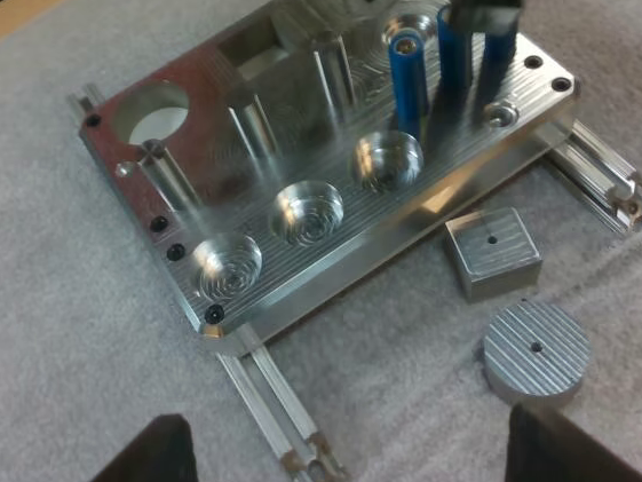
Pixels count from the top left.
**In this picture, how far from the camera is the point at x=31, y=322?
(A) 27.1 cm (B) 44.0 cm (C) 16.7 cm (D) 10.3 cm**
(B) 44.0 cm

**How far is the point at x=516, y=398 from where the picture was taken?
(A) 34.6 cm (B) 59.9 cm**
(A) 34.6 cm

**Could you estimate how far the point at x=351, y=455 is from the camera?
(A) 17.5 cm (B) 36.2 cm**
(B) 36.2 cm

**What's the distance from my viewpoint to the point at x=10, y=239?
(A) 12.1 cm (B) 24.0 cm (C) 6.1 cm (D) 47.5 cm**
(D) 47.5 cm

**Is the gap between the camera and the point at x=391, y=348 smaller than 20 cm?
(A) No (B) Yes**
(A) No

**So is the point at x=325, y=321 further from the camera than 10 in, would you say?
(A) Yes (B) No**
(A) Yes

